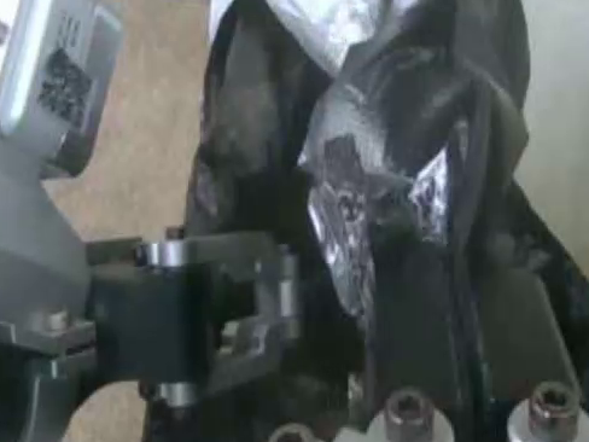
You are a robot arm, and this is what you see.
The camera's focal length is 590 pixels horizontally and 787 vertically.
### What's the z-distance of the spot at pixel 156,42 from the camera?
Roughly 73.7 cm.

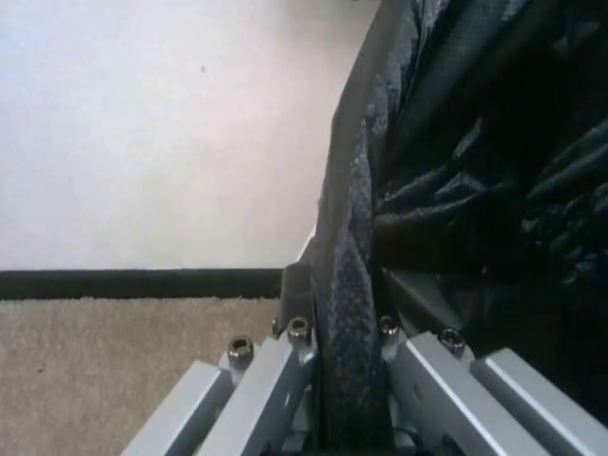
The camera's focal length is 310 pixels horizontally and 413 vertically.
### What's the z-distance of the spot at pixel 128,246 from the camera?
Roughly 51.0 cm.

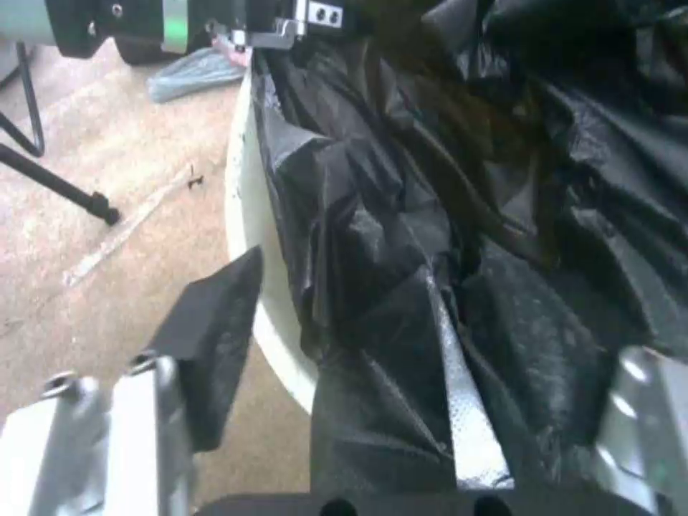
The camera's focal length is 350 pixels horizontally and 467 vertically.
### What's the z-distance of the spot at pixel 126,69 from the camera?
Roughly 108.5 cm.

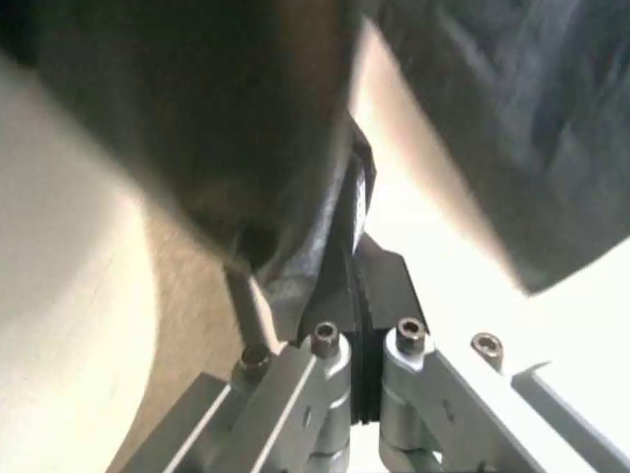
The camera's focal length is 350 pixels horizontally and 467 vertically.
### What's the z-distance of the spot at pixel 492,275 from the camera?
Roughly 32.3 cm.

